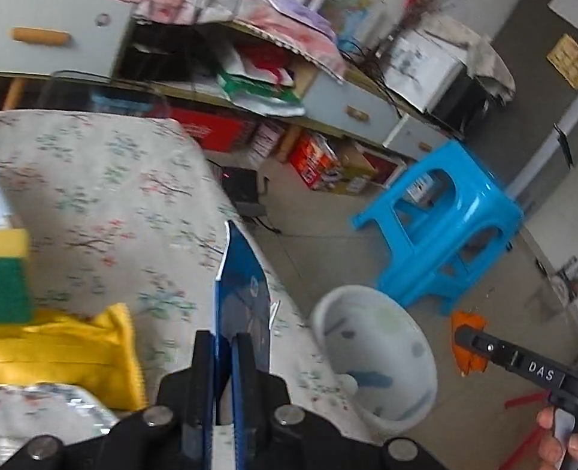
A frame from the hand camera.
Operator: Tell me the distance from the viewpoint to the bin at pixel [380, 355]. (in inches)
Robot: 19.6 in.
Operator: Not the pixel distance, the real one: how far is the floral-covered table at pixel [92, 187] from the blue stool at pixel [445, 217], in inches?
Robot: 36.4 in.
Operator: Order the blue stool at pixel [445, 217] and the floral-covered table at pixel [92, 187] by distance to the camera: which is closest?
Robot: The floral-covered table.
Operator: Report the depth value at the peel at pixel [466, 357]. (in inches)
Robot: 11.0 in.
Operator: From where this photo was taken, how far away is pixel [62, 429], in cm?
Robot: 16.8 cm.
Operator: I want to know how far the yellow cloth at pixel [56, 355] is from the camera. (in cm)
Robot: 18.2 cm.
